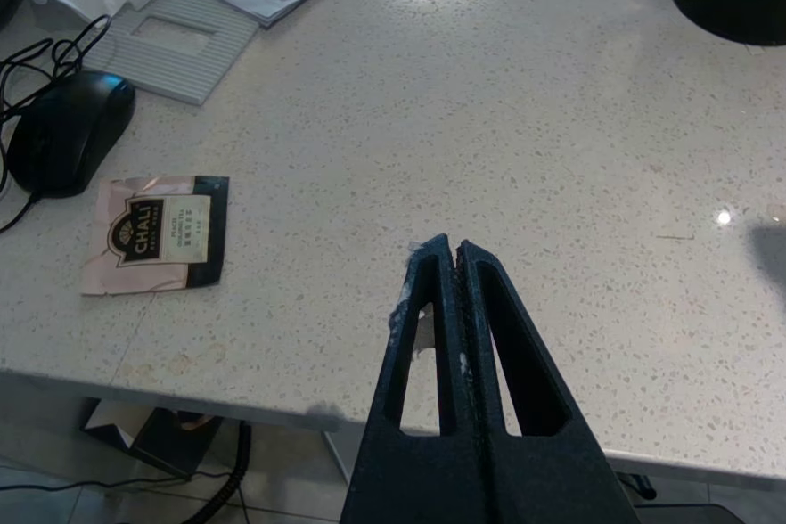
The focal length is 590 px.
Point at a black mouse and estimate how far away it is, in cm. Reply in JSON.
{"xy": [76, 118], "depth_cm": 40.9}
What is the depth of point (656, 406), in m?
0.335
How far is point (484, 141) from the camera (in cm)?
43.2
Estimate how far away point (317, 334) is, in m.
0.357
